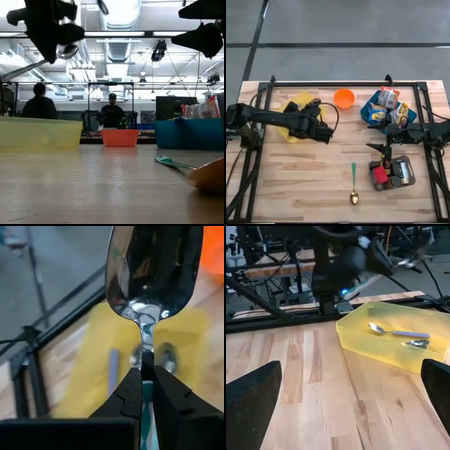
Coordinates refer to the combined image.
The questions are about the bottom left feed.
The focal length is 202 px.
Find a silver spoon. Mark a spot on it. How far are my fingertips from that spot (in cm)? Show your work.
Where the fingertips would meet: at (143, 375), depth ~ 11.0 cm
Silver spoon: at (154, 269), depth ~ 10.3 cm
Forward = object depth - fingertip depth = 10.3 - 11.0 = -0.7 cm
Right of the fingertips ~ 0.5 cm
Down from the fingertips ~ -5.5 cm
Total distance = sqrt(forward**2 + right**2 + down**2) = sqrt((-0.7)**2 + 0.5**2 + (-5.5)**2) = 5.6 cm
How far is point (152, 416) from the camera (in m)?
0.090
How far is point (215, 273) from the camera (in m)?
0.283
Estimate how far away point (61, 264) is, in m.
2.083
